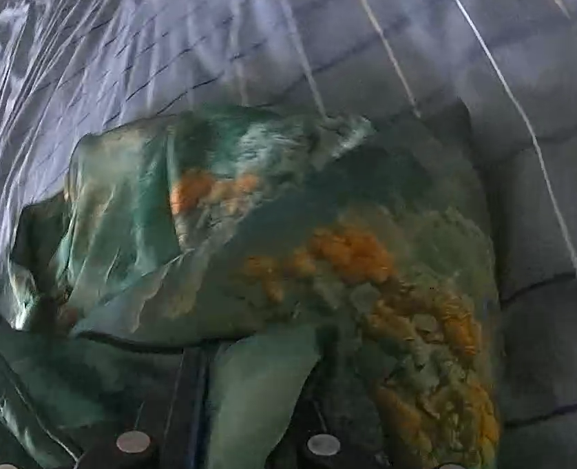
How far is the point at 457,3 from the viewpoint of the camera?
0.166 m

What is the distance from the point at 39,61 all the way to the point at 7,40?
0.559 meters

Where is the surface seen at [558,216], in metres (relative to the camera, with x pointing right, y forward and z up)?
(0.090, 0.120, 0.006)

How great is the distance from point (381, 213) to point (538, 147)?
0.222 feet

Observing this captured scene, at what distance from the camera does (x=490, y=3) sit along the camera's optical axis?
154mm

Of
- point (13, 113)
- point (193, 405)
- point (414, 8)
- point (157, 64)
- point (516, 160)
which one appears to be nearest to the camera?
point (193, 405)

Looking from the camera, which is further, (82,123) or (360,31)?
(82,123)

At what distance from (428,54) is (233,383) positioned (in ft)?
0.514

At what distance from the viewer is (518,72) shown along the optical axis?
0.458 ft

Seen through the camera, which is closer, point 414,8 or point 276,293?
point 276,293

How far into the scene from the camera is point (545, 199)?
0.125 m

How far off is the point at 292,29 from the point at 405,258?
179 millimetres

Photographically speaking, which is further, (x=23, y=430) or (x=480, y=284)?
(x=480, y=284)

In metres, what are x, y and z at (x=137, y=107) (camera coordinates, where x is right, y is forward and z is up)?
(-0.125, 0.332, 0.109)

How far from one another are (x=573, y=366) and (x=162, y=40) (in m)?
0.384

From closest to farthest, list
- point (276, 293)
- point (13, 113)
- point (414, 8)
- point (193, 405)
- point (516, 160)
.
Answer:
point (193, 405)
point (276, 293)
point (516, 160)
point (414, 8)
point (13, 113)

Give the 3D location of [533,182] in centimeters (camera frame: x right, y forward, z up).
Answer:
(8.6, 12.9, 1.8)

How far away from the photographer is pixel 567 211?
0.118m

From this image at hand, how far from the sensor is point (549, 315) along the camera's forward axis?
0.389ft

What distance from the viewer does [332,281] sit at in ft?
0.364

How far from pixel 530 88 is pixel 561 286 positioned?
0.238 ft

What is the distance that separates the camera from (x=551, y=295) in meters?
0.119

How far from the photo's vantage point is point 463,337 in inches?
4.34
